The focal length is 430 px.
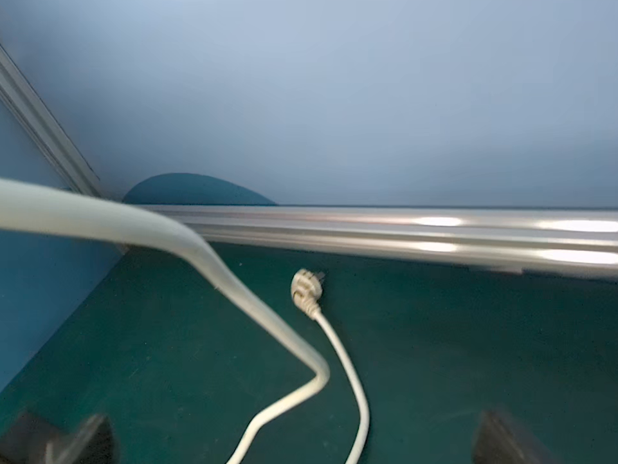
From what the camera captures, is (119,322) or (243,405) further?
(119,322)

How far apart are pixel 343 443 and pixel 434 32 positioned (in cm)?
30.6

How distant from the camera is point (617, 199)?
13.46 inches

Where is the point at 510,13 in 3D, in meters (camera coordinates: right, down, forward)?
(0.134, -0.137, 0.289)

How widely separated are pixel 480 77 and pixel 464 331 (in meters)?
0.200

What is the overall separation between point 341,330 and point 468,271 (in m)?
0.136

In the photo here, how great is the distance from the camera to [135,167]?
630 mm

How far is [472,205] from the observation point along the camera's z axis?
404 mm

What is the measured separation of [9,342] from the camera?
0.636m

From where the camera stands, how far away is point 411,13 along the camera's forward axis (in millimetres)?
316

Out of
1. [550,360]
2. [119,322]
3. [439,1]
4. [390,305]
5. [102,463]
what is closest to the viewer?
[102,463]

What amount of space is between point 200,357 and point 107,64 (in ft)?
1.143

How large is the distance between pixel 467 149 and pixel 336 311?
0.659 ft

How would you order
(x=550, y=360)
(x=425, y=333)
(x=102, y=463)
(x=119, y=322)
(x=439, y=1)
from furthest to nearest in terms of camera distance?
(x=119, y=322) > (x=425, y=333) > (x=550, y=360) > (x=439, y=1) > (x=102, y=463)

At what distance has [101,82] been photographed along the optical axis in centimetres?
53.6

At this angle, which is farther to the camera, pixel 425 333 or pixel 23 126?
pixel 23 126

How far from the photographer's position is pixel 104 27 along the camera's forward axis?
46.7 centimetres

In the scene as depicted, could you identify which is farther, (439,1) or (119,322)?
(119,322)

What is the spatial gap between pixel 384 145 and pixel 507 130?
0.105 m

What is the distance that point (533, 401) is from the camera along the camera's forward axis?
0.333 meters

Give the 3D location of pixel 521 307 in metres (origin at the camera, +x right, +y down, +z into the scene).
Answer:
(0.182, 0.059, 0.389)

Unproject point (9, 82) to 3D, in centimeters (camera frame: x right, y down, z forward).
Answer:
(-44.0, -20.5, 59.7)

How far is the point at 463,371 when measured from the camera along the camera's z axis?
1.208 feet
